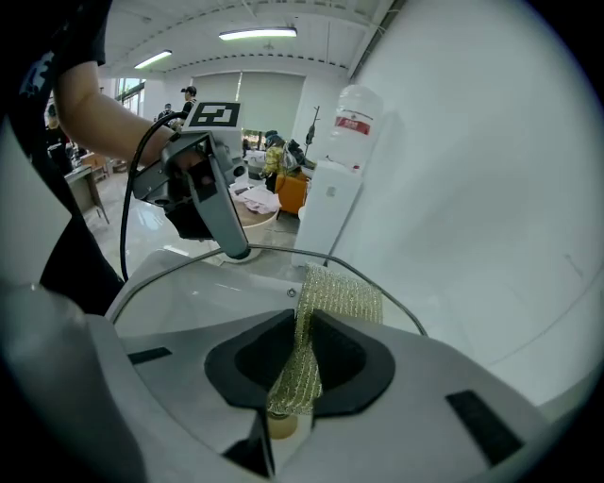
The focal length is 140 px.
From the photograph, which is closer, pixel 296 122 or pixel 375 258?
pixel 375 258

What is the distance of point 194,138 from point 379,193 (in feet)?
2.321

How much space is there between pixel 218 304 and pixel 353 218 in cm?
88.2

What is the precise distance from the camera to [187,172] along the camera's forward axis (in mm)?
117

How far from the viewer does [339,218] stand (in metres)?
0.949

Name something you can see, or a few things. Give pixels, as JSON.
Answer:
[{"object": "gold mesh scouring cloth", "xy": [329, 297]}]

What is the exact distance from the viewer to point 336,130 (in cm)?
71.3

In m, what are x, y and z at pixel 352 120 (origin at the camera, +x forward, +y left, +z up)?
(0.625, -0.263, 0.661)

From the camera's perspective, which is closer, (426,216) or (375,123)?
(426,216)

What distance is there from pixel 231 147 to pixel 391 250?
1.706 ft

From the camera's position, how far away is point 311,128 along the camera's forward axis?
269.2 cm

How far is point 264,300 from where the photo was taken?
0.150 meters

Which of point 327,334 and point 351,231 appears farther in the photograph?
point 351,231

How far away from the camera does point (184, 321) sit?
11.4 centimetres

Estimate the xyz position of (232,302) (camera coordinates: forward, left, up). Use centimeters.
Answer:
(14.5, 8.3, -7.2)

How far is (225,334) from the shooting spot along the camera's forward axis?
2.49 inches

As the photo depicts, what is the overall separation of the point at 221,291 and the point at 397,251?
1.600ft

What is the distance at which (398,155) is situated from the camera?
0.500 meters
